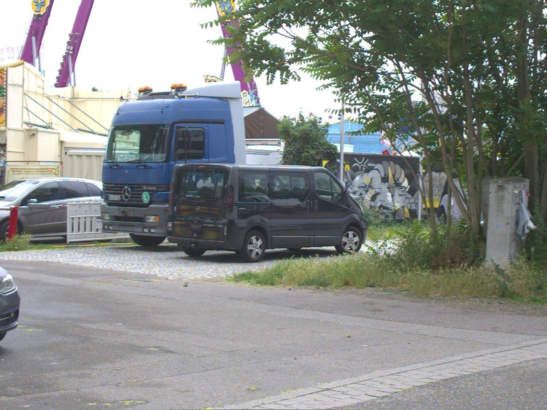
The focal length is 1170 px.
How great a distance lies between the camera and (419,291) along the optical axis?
16.3 m

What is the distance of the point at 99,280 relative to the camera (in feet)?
60.4

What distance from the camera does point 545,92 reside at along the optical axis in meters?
17.9

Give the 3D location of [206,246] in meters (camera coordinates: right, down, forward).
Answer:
(-1.32, 0.81, 23.18)

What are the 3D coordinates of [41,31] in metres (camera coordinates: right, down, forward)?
(-14.17, -10.52, 71.23)

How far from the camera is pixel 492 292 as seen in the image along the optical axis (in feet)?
51.9

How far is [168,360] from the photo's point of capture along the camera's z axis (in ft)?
35.2

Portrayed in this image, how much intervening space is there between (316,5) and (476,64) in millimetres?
2601

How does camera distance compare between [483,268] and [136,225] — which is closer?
[483,268]

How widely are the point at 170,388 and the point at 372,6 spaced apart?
8.32m

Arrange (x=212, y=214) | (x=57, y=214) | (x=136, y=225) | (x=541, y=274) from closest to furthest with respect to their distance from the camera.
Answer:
(x=541, y=274) < (x=212, y=214) < (x=136, y=225) < (x=57, y=214)

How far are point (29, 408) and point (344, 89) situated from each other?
10.4 metres

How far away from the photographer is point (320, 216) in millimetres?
24363

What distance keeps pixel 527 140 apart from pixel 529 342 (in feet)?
26.9

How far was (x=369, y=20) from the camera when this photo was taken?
18039 millimetres

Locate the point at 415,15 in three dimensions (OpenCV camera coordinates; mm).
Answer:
(2104, -2803, 17422)

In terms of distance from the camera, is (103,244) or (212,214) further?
(103,244)

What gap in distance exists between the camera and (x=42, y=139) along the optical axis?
34327mm

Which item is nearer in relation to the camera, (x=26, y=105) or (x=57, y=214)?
(x=57, y=214)

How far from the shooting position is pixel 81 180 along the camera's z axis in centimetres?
2867

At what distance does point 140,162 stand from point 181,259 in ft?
12.0

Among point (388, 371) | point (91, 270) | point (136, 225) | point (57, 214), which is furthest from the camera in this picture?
point (57, 214)

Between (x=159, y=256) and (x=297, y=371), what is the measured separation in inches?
554
